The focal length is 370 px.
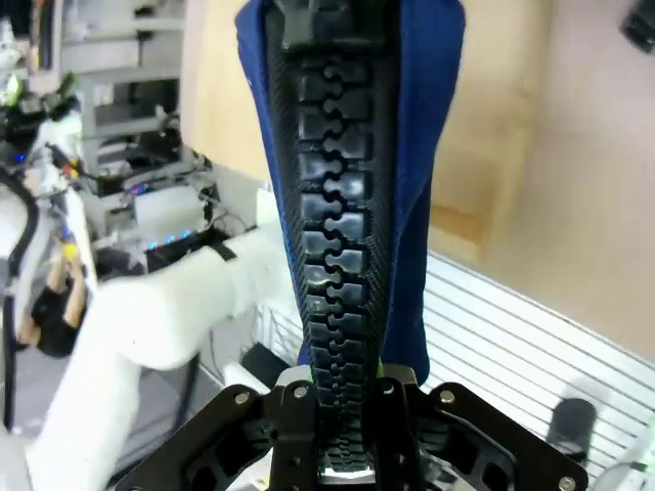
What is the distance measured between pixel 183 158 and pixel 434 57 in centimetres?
233.6

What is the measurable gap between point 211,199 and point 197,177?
0.177m

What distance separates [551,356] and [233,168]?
507mm

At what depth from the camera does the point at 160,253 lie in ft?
6.574

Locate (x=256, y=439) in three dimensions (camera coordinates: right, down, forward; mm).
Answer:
(-21, 55, 100)

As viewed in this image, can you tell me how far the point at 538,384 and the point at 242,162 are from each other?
529 mm

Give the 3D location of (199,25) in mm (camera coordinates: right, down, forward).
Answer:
(-212, -381, 511)

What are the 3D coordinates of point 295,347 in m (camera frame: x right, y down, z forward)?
(-0.073, 0.213, 0.838)

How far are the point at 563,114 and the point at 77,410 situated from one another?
0.621 m

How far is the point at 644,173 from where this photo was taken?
223 mm

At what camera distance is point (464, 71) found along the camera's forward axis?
0.982 feet

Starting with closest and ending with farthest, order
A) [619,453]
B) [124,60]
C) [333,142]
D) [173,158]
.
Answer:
1. [333,142]
2. [619,453]
3. [173,158]
4. [124,60]

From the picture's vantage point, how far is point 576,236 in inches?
11.13

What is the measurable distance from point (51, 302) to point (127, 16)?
2.377 m

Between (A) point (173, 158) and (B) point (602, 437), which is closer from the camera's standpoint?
(B) point (602, 437)

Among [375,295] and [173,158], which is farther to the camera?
[173,158]

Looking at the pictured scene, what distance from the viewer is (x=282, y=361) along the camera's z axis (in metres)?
0.914

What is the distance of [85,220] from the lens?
5.925 feet

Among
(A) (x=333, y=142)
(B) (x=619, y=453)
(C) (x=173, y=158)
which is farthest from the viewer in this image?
(C) (x=173, y=158)

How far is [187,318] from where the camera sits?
45.4 centimetres

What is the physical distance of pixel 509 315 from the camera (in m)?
0.499

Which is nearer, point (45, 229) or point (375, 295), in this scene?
point (375, 295)

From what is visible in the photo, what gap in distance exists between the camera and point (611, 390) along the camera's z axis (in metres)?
0.408
